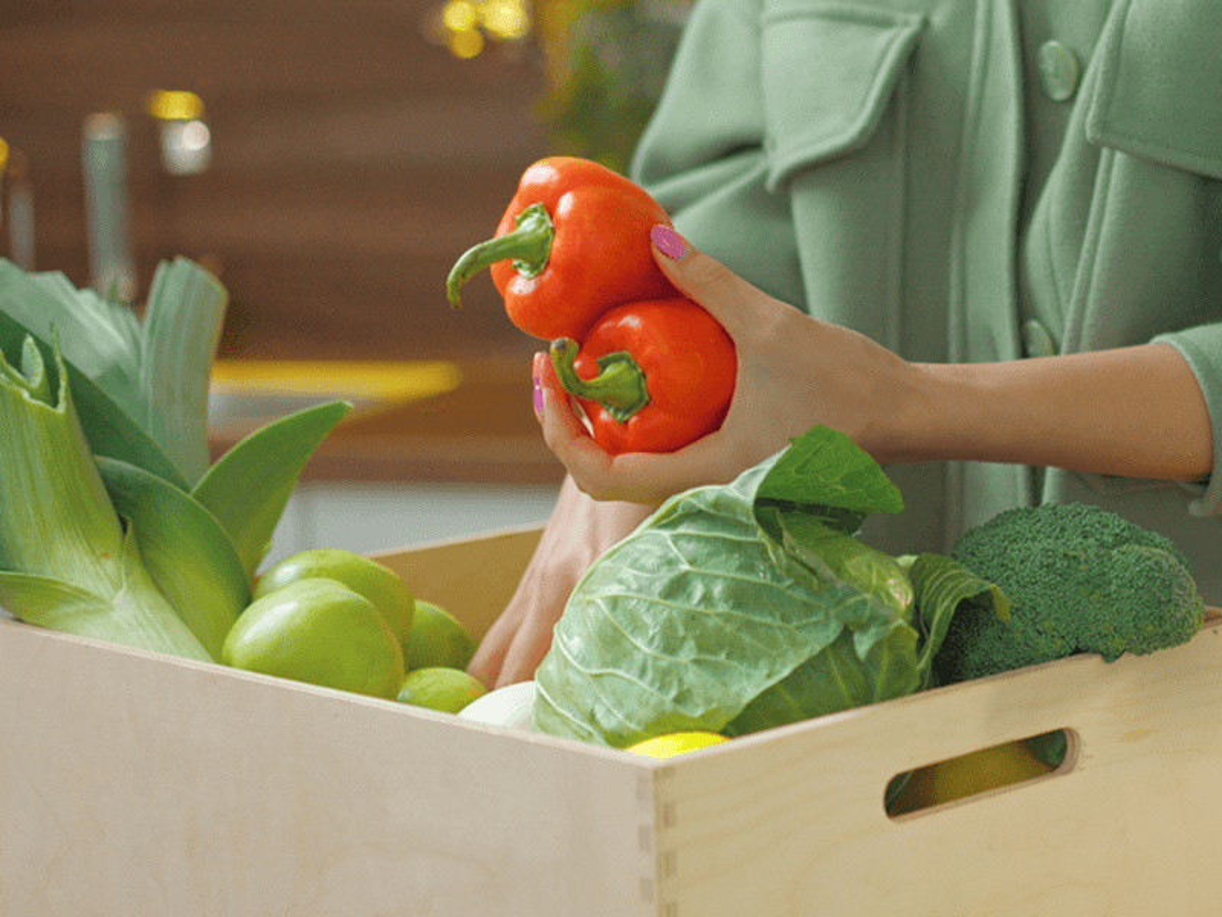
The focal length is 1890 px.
**Question:** closer to camera: the cabbage or the white onion? Reply in plain English.
**Answer:** I'd say the cabbage.

**Question:** Depth comparison between the red bell pepper at (568, 248) and the surface at (862, 43): which is farther? Reply in plain English.
**Answer:** The surface at (862, 43), by depth.

**Question:** Depth reading at the broccoli floret (centimetres)? Reply in plain English.
**Answer:** Around 85.8 cm.

**Question:** What's the distance from my viewpoint to the surface at (804, 405) (centimetres)? Reply in plain English.
**Answer:** 90.6 cm.

**Question:** How far from the camera would you say the surface at (1172, 665) is (centimetres)? Reply in plain English.
**Answer:** Somewhere near 87.7 cm.

**Question:** Range to the surface at (1167, 460) (centimetres)? Reply in plain English.
**Answer:** 101.4 cm, roughly.

